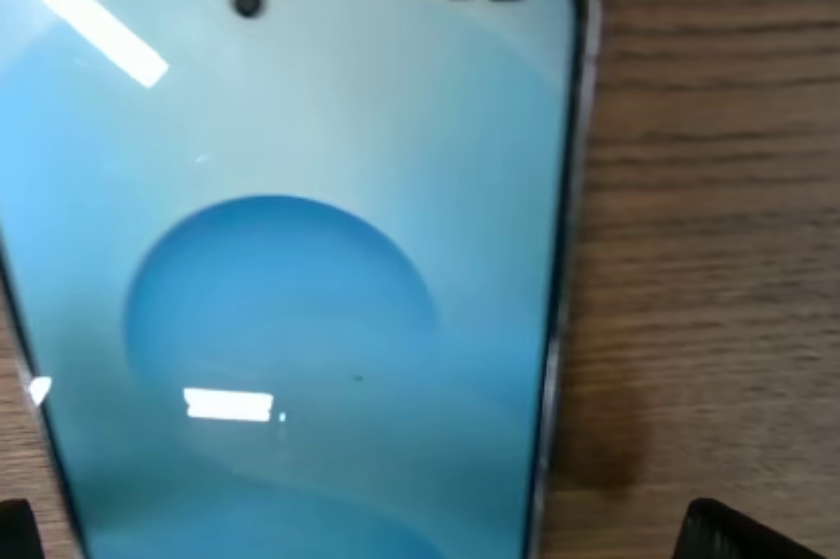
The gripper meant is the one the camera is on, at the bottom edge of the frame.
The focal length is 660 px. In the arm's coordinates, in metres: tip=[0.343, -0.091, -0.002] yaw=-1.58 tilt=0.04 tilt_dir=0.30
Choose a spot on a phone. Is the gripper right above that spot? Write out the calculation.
Phone: pixel (270, 118)
Spot straight below the gripper: (358, 495)
Gap right in the image: about -0.011 m
Gap up in the image: about 0.058 m
Image right, in the arm's axes = (cos(yaw), sin(yaw)) = (cos(-1.58), sin(-1.58)) = (-0.009, -1.000)
Image up, in the arm's axes = (-sin(yaw), cos(yaw)) = (1.000, -0.009)
Move = gap right * image right + gap up * image up = -0.011 * (-0.009, -1.000) + 0.058 * (1.000, -0.009) = (0.058, 0.010) m
New position = tip + move = (0.343, -0.091) + (0.058, 0.010) = (0.401, -0.081) m
Distance to move = sqrt(0.058^2 + 0.010^2) = 0.059 m
Lined up (within 0.02 m)? 0.059 >= 0.02, so no
